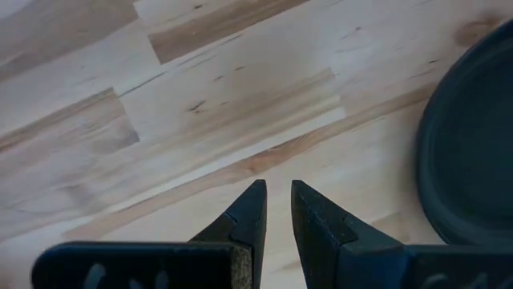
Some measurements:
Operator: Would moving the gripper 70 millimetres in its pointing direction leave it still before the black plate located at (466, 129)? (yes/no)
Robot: yes
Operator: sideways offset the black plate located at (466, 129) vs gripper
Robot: right 151 millimetres
